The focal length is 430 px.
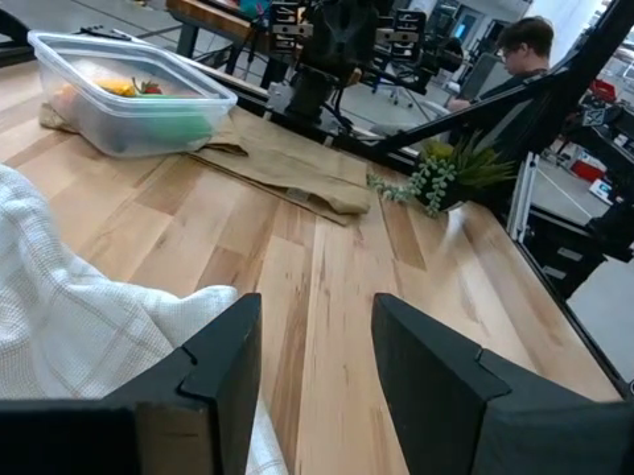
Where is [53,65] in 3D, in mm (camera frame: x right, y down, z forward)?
(-245, -160, 378)

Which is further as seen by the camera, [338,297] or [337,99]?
[337,99]

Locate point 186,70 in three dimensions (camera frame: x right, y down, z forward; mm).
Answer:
(-158, -201, 506)

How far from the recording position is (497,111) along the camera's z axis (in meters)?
0.691

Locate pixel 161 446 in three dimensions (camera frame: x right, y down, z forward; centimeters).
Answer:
(-1.5, 2.0, 3.9)

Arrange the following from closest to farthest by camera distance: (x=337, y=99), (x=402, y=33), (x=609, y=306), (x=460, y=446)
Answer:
(x=460, y=446) < (x=402, y=33) < (x=337, y=99) < (x=609, y=306)

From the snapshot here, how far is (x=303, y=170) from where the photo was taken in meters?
0.562

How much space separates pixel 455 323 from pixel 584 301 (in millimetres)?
3121

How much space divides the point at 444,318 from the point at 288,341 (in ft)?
0.577

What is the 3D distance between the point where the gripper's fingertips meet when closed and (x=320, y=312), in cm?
23.5

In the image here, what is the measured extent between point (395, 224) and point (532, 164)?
32.3 centimetres

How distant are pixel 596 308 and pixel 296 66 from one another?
10.097 ft

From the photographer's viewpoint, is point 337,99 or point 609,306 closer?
point 337,99

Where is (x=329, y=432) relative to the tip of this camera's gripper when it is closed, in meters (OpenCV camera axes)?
(0.005, 0.096, 0.143)

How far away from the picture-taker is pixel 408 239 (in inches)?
20.77

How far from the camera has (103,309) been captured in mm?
200

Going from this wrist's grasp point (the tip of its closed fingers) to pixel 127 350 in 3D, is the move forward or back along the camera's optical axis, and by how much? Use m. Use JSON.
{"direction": "forward", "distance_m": 0.090}

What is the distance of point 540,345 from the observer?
17.31 inches

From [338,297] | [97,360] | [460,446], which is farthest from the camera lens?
[338,297]

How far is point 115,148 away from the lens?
0.400 meters

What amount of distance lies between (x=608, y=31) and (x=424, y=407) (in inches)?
29.13

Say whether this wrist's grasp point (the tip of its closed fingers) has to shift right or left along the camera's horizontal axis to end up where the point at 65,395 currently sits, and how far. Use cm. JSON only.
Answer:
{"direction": "left", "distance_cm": 11.6}

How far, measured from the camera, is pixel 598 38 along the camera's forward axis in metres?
0.630

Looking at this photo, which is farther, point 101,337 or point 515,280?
point 515,280

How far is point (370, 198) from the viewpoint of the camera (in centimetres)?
58.5

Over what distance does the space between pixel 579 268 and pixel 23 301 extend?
873 mm

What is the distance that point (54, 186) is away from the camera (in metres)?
0.335
